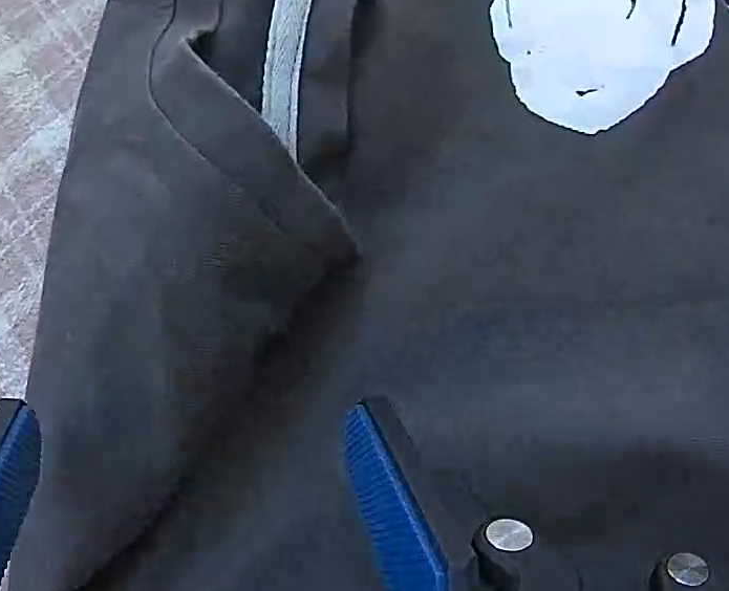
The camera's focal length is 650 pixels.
Input: Along the viewing direction, how far away is the spot at (395, 208)? (Unit: m)
Output: 0.131 m.
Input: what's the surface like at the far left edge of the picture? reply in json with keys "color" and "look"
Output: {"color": "pale pinkish grey", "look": "mottled with whitish streaks"}
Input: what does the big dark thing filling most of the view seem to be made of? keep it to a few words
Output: fabric
Input: So which is further, the spot at (312, 572) or the spot at (377, 84)?
Output: The spot at (377, 84).
Input: Are the camera and the point at (518, 263) less than 0.2 m apart? Yes or no?
Output: Yes.
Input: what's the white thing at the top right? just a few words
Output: a white printed design
Input: Checking: how far is the spot at (211, 497) from my camera right now? (Unit: m)
Output: 0.118 m.
